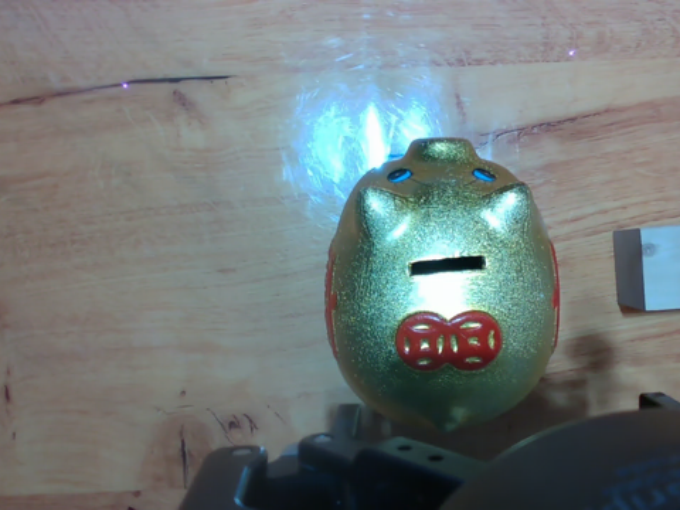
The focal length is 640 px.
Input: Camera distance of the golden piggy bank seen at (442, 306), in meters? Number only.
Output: 0.302
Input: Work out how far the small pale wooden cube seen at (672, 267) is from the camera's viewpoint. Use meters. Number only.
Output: 0.364
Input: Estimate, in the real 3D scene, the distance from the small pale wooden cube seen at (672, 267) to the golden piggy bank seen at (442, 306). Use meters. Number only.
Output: 0.158
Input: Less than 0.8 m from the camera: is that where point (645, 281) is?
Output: Yes
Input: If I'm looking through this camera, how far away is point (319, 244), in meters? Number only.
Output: 0.428
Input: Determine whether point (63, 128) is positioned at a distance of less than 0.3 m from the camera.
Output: No
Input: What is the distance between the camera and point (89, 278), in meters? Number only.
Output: 0.440
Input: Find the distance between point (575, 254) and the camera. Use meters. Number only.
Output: 0.416
